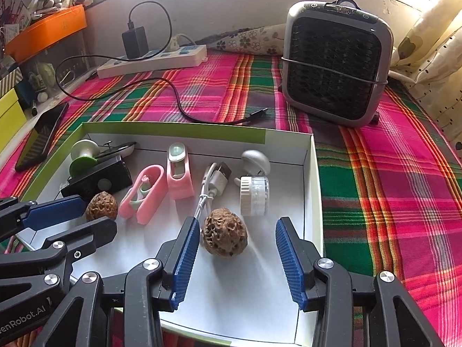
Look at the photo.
The span of the white round gadget near [253, 189] from edge to edge is 19 mm.
In this photo, of the cloth near [402, 208] and the grey heater, the more distant one is the grey heater.
